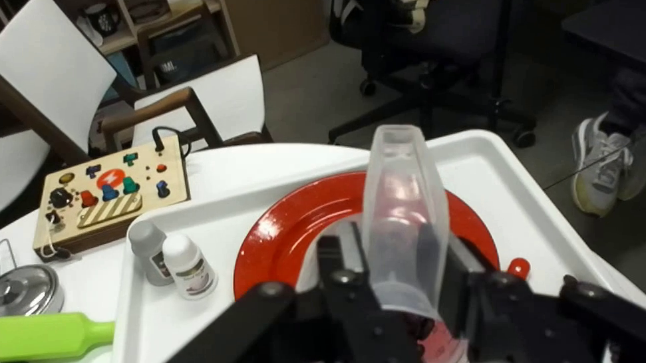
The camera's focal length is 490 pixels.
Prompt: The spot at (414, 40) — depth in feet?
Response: ~4.7 feet.

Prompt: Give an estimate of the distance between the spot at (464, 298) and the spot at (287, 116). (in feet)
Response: ~6.8 feet.

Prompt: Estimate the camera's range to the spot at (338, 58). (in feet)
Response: ~8.0 feet.

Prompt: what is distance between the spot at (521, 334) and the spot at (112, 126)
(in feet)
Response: ~4.0 feet.

